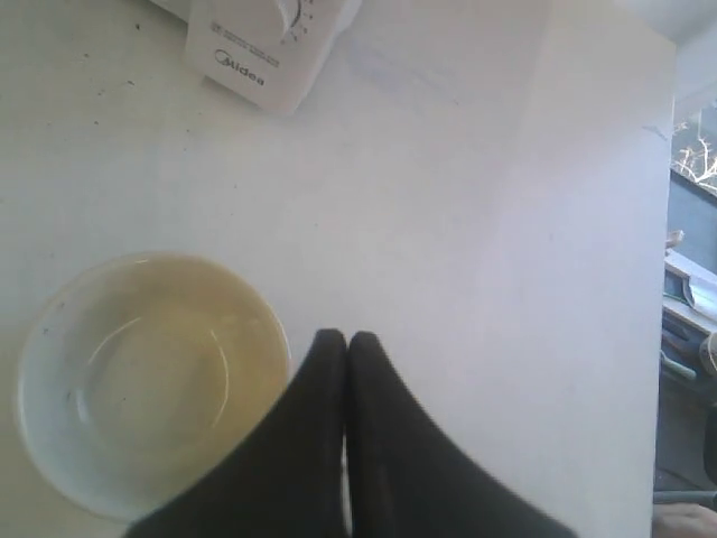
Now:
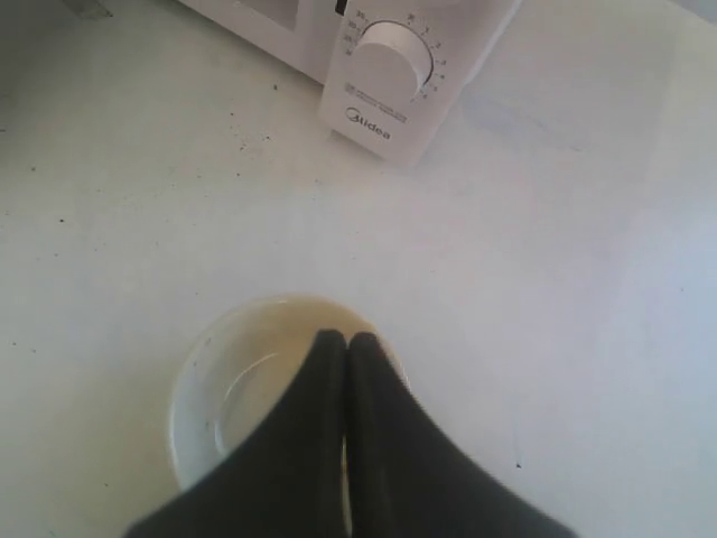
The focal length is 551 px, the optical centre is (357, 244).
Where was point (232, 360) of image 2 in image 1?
[93, 325]
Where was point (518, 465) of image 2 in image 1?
hidden
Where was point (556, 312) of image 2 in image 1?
[434, 260]
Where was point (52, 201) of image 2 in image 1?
out of view
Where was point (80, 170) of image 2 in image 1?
out of view
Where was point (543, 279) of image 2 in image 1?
[423, 229]
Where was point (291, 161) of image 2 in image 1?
[158, 109]
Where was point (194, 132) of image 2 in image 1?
[41, 75]
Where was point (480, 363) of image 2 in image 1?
[361, 314]
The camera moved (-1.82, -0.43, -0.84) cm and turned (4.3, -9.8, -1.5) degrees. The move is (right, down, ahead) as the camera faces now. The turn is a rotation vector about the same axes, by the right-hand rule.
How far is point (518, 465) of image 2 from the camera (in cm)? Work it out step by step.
Same point in image 1: hidden, so can't triangulate
Depth by eye ~ 34.6 cm
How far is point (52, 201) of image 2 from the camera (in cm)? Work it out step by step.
Same point in image 1: out of view, so can't triangulate
Depth by eye ~ 37.1 cm
